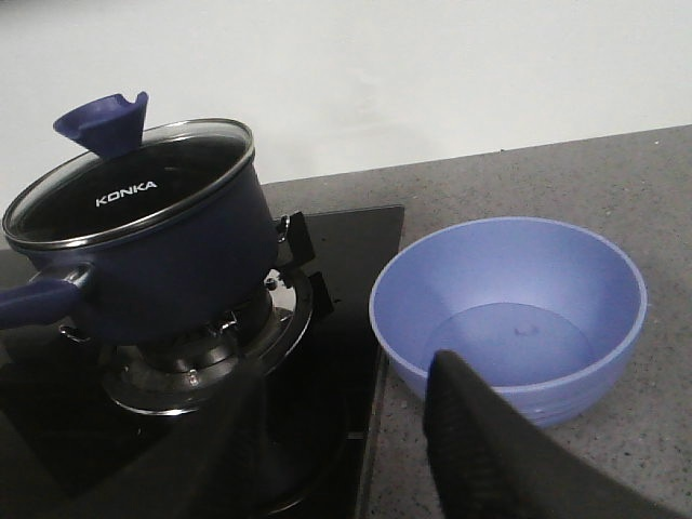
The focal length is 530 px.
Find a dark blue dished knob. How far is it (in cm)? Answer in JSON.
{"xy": [106, 124], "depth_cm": 34.2}
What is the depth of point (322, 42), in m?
0.561
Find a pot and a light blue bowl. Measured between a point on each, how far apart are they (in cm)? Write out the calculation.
Pot: pixel (147, 235), depth ≈ 30.0 cm
Light blue bowl: pixel (536, 300), depth ≈ 36.4 cm
Difference across the image ≈ 24.6 cm
Depth difference = 36.4 - 30.0 = 6.4 cm
Distance = √(difference across the image² + depth difference²) = √(24.6² + 6.4²) = 25.4 cm
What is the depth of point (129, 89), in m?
0.616
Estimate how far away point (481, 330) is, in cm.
36.2
